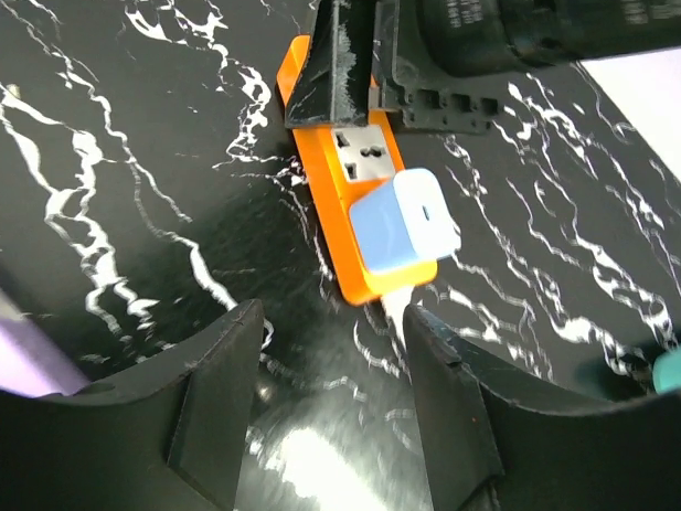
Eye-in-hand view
Camera-to-spot at (412, 99) range?
(A) 4.0 in
(B) 7.1 in
(C) 22.0 in
(D) 12.5 in

(B) 7.1 in

From this vantage point, how far off is the spot at (213, 280)?
(A) 9.5 in
(B) 27.6 in
(C) 47.0 in
(D) 16.2 in

(A) 9.5 in

depth from camera for the spot at (222, 276)
(A) 18.2 in
(B) 34.6 in
(C) 9.6 in
(D) 65.7 in

(C) 9.6 in

distance camera the spot at (213, 99)
(A) 7.1 in
(B) 10.5 in

(B) 10.5 in

What's the distance from my viewpoint to the spot at (589, 305)?
(A) 20.5 in
(B) 12.1 in

(B) 12.1 in

